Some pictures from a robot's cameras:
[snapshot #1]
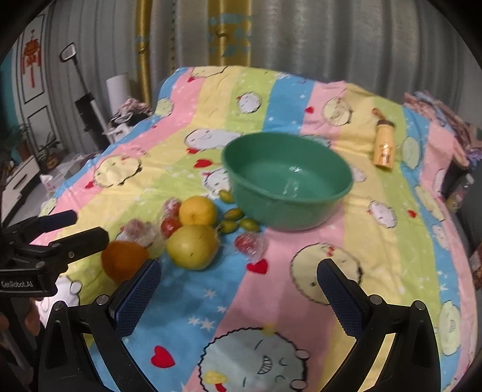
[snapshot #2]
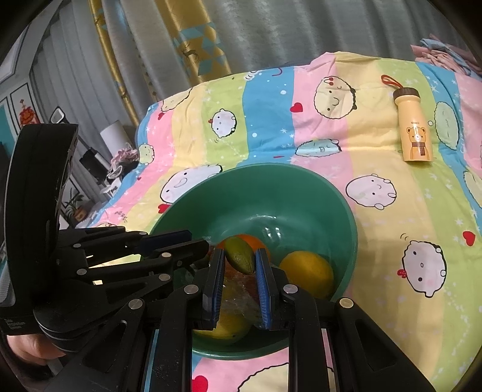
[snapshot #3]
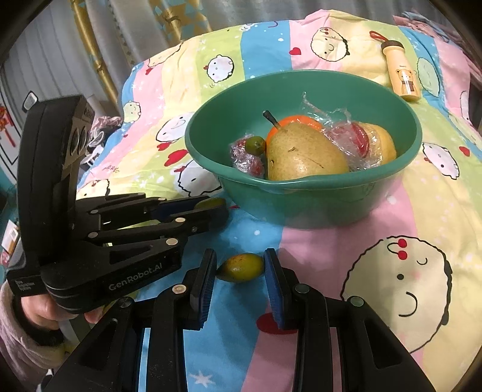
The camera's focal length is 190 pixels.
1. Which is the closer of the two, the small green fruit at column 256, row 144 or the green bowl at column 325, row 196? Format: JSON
{"value": "green bowl"}
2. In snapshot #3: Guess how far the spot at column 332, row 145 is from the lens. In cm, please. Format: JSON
{"value_cm": 10.0}
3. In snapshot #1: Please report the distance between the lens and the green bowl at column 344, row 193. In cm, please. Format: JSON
{"value_cm": 20.8}
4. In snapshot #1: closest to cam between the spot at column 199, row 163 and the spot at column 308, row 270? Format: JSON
{"value": "spot at column 308, row 270"}
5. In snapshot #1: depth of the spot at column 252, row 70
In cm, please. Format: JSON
{"value_cm": 51.3}
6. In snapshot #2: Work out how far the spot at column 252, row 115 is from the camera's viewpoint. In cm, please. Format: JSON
{"value_cm": 40.4}
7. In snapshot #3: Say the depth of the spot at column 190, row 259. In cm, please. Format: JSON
{"value_cm": 15.3}
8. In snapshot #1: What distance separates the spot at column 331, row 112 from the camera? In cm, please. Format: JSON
{"value_cm": 44.8}
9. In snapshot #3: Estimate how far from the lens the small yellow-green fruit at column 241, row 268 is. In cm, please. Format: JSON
{"value_cm": 10.9}
